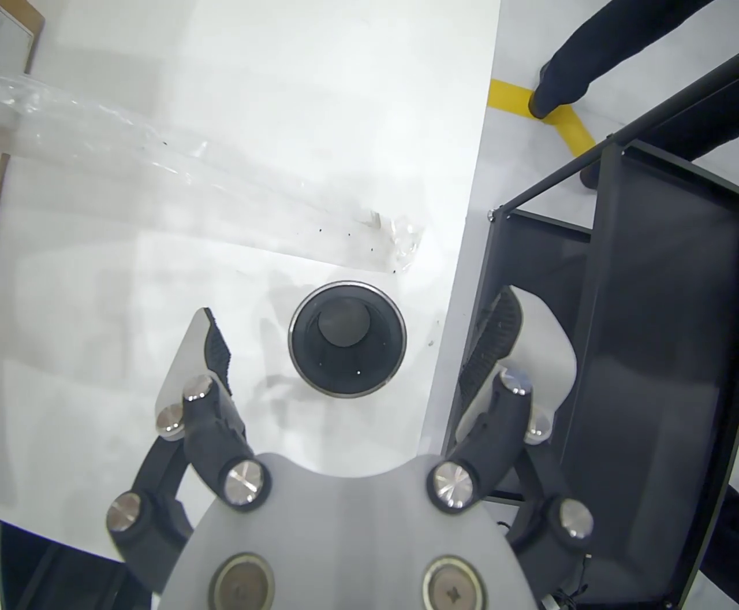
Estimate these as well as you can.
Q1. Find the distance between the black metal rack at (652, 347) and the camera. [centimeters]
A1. That's 41.3 centimeters.

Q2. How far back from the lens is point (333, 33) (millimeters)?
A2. Its depth is about 181 millimeters.

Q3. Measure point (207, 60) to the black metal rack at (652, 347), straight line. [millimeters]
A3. About 679 millimeters, straight-line.

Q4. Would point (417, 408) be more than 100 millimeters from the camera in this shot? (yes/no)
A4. yes

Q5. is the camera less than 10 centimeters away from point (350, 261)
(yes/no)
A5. no

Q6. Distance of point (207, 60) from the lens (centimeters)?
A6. Around 17.8 centimeters.

